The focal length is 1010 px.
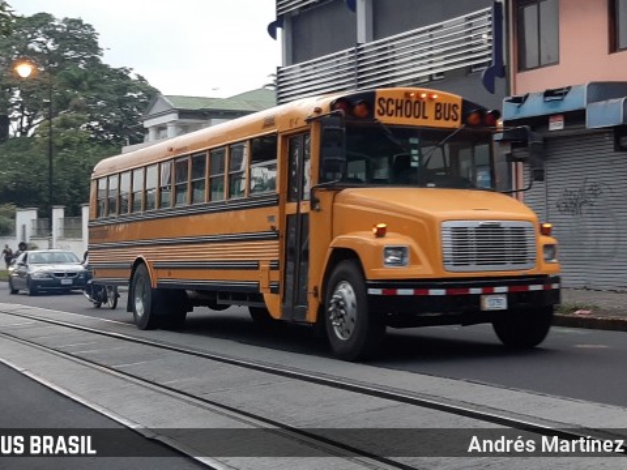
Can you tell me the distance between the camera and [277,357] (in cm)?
1177

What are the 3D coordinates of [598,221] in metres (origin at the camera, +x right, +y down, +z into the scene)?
(5.41, -0.26, 19.10)

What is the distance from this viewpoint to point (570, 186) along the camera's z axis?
1980 centimetres

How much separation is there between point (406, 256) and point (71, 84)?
2528 inches

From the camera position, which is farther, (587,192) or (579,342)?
(587,192)

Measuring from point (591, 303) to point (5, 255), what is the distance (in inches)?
1341

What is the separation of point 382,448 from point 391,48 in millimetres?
19356

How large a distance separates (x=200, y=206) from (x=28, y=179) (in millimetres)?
48451

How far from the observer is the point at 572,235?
19768 mm

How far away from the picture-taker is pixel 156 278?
15952mm

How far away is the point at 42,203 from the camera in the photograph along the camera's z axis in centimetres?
5973

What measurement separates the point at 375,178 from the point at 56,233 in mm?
39719

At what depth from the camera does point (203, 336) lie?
15082 millimetres

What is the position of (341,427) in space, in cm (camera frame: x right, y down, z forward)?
(20, 140, 734)

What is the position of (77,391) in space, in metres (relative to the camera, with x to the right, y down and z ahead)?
(-2.27, 1.51, 9.72)

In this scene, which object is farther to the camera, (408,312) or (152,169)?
(152,169)

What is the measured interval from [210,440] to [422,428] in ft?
4.96

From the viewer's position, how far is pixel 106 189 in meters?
18.5

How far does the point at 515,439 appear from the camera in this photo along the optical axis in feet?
21.7

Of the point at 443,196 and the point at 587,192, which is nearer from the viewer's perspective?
the point at 443,196

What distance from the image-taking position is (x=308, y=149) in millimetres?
11570

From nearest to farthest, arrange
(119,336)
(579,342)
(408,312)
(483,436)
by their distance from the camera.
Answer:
(483,436), (408,312), (579,342), (119,336)

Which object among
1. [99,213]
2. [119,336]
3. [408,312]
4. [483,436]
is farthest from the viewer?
[99,213]
